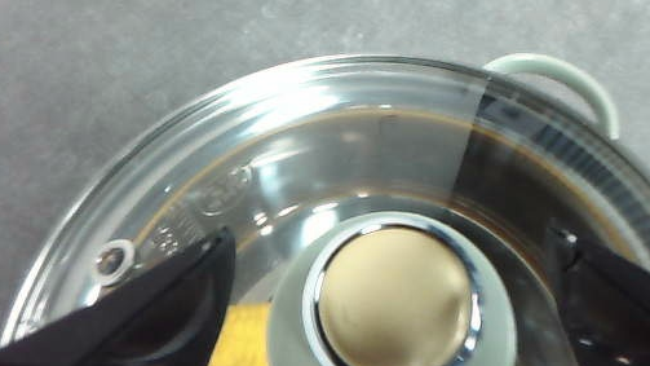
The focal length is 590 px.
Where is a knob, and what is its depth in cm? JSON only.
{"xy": [394, 298], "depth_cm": 14.9}
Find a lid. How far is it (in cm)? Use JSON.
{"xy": [356, 126], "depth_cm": 26.1}
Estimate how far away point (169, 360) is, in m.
0.100
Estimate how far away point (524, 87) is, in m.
0.251
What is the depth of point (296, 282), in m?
0.167
